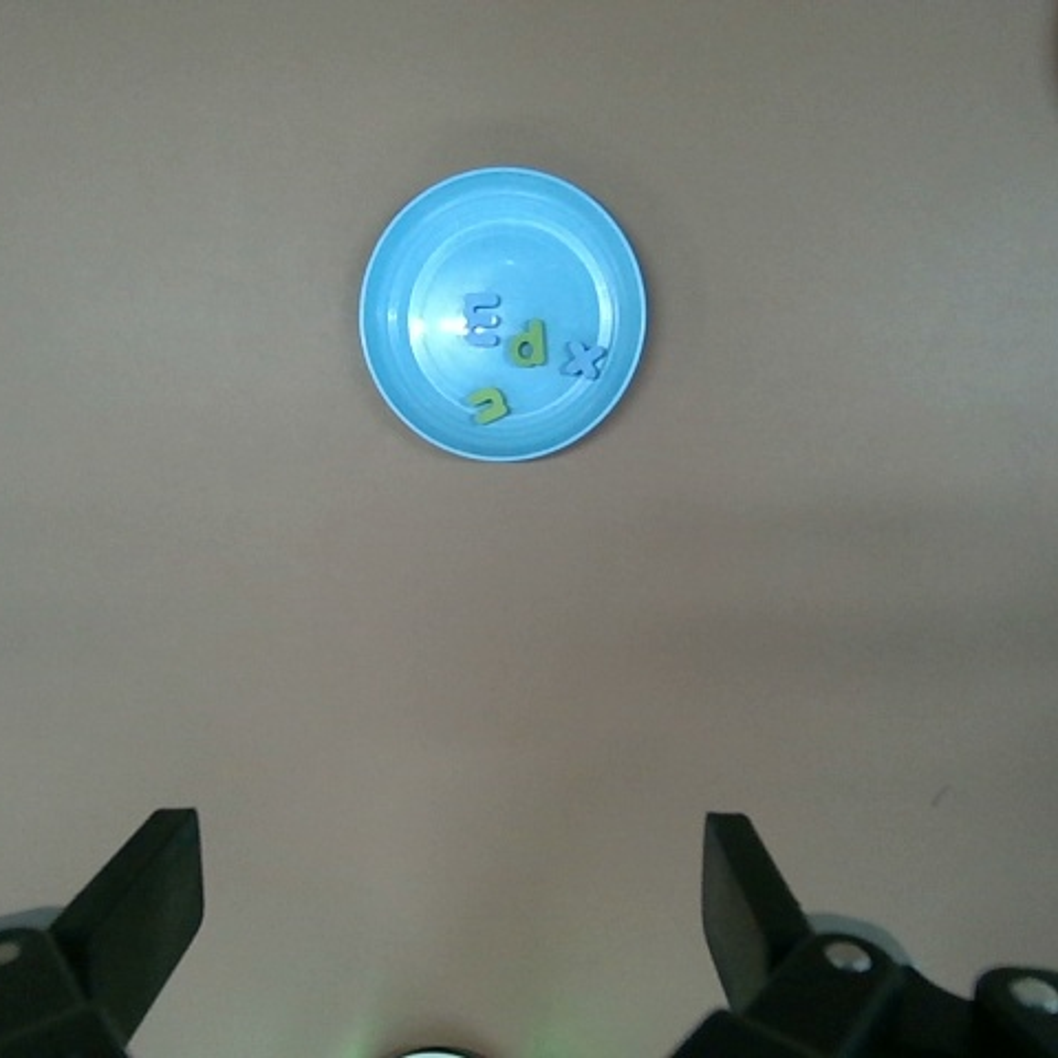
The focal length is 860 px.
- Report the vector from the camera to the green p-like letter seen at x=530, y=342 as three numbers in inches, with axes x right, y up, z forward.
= 0.7, 5.5, 24.0
